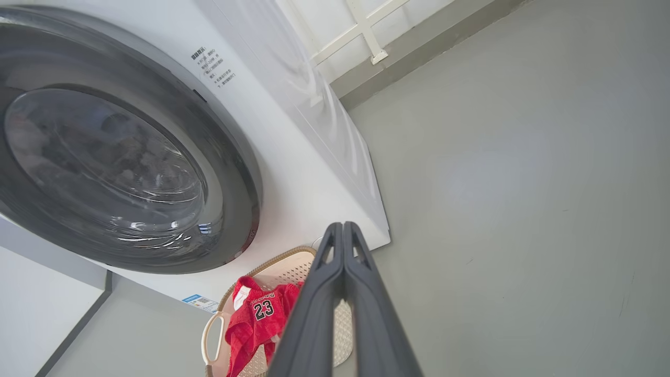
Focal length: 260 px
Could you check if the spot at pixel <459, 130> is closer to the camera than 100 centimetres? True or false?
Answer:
true
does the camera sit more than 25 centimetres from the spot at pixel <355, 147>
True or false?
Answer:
true
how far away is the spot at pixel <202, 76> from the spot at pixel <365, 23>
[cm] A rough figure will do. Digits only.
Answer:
82
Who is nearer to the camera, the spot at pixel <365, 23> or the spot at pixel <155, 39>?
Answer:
spot at pixel <155, 39>
